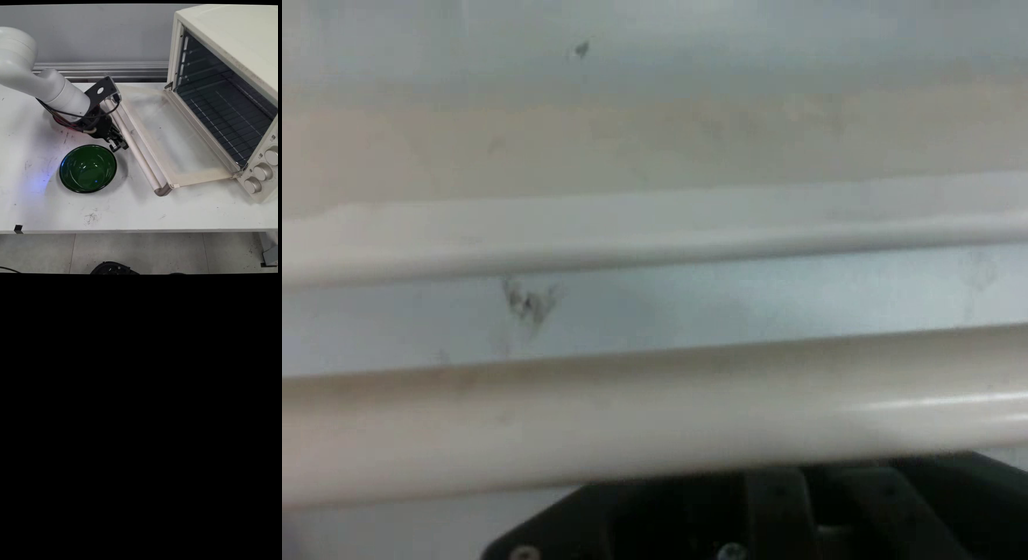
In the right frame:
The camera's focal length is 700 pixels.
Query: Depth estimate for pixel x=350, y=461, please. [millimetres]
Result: 121 mm.
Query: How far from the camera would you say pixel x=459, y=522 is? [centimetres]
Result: 22.3 cm.
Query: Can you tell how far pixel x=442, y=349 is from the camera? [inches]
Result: 9.6 in.
